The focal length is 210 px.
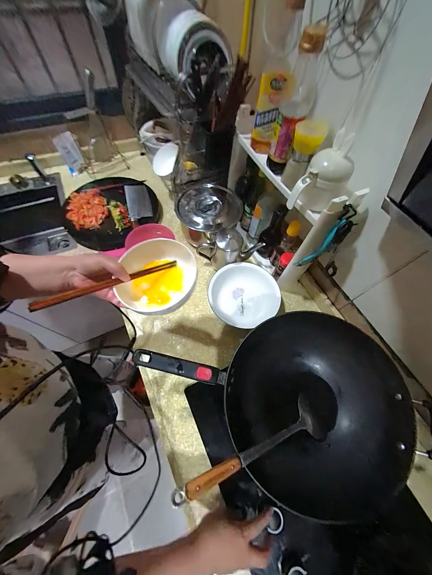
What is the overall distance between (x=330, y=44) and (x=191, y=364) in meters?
0.655

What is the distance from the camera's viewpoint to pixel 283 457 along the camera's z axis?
1.582ft

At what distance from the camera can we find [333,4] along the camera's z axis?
0.353 meters

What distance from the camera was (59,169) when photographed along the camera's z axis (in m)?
0.849

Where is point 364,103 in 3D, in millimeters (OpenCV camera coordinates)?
(276, -344, 394)

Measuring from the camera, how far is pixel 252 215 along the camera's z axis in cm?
72.4

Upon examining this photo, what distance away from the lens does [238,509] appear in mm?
462

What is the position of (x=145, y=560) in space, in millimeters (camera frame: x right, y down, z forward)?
(-107, 413, 320)

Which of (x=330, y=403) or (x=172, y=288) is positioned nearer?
(x=172, y=288)

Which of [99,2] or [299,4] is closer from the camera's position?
[299,4]

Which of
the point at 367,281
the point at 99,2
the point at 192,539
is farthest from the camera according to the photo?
the point at 99,2

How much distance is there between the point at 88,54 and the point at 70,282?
1.014 meters

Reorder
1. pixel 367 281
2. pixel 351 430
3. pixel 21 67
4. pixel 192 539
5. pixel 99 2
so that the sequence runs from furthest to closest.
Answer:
1. pixel 21 67
2. pixel 99 2
3. pixel 367 281
4. pixel 351 430
5. pixel 192 539

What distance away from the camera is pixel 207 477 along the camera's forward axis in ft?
1.173

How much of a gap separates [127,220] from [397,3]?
740 mm

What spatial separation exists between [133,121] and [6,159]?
0.490 metres

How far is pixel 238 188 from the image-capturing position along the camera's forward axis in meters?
0.714

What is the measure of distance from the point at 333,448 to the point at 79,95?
1.424m

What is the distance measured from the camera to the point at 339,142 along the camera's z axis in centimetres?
38.6

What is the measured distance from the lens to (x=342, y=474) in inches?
17.37

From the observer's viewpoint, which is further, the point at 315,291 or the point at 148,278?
the point at 315,291

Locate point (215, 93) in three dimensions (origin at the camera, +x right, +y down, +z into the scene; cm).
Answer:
(-0.2, -47.6, 52.0)

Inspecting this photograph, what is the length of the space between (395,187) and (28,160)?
112.2 centimetres
